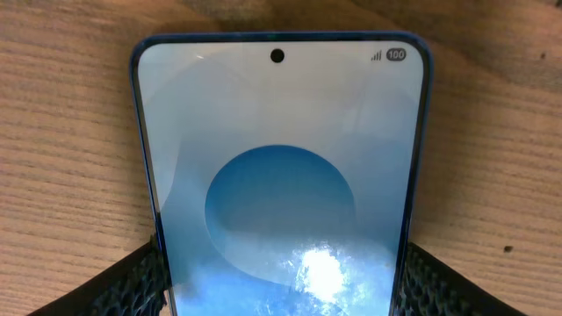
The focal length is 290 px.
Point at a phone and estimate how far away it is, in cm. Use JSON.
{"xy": [282, 113], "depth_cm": 7.5}
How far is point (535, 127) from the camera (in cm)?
8.2
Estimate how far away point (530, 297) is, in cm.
10.2
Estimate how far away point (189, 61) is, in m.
0.07
